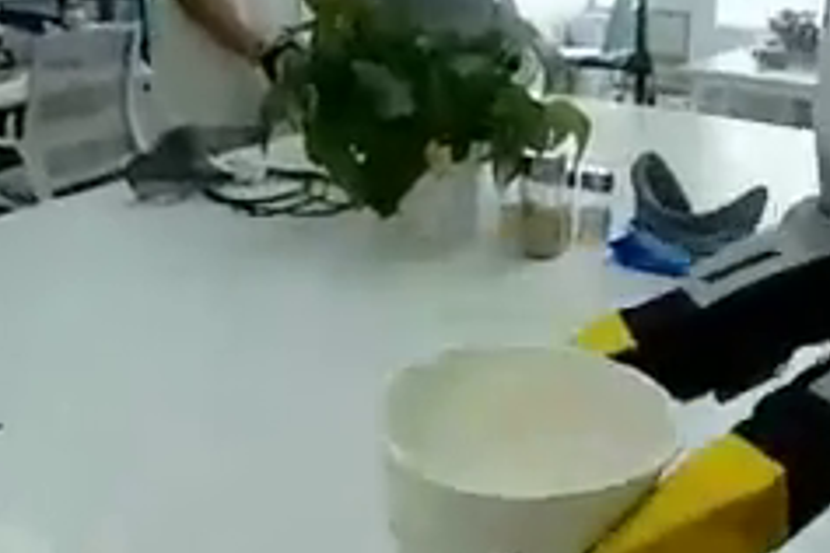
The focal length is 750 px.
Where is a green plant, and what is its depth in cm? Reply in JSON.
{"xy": [393, 96], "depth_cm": 79.3}
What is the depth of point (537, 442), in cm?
19.9
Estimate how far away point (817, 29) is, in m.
3.634
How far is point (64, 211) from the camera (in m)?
1.107
